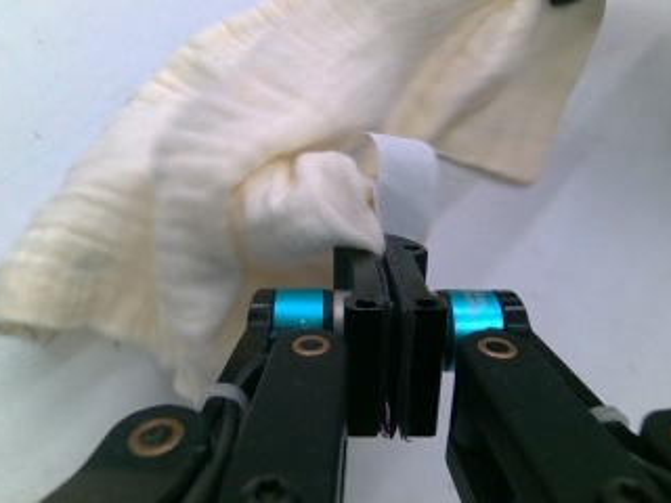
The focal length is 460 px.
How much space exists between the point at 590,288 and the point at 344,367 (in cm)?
16.0

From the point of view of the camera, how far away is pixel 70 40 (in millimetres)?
251

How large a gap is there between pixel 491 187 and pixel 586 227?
1.76 inches

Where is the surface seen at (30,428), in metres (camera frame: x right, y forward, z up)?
(-0.105, 0.154, -0.061)

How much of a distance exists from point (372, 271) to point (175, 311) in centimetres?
7.2

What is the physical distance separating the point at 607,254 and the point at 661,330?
0.036 m

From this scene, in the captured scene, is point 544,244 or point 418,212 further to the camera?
point 544,244

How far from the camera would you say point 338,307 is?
8.8 cm

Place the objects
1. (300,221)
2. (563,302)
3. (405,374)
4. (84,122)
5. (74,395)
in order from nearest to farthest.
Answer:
(405,374), (300,221), (74,395), (563,302), (84,122)

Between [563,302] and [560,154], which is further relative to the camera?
[560,154]

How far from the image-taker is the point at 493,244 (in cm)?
19.8

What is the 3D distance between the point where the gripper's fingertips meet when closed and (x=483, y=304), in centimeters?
3.4

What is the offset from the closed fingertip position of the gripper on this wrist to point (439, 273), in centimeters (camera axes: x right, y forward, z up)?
(3.5, 7.6, -0.2)

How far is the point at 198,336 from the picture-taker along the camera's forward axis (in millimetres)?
139

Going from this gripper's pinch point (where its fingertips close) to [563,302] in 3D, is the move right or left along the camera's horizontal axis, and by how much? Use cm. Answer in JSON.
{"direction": "right", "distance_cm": 8.4}

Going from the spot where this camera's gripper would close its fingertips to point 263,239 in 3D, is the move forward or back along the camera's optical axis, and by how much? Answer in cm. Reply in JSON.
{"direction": "forward", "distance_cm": 2.5}

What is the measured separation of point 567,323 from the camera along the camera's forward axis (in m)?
0.182

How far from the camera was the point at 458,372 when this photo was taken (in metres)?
0.074

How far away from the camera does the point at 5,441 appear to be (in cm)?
15.2

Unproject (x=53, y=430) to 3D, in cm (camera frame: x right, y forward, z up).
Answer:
(-9.7, 15.4, -6.2)

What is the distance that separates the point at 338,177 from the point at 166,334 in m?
0.077

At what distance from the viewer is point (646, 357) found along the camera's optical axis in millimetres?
177

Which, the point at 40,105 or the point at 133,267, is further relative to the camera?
the point at 40,105

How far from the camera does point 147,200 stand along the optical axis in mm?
164

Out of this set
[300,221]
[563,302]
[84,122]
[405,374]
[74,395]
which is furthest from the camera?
[84,122]

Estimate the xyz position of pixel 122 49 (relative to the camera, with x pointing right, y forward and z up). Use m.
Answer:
(-0.117, 0.249, 0.112)

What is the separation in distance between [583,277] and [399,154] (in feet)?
0.320
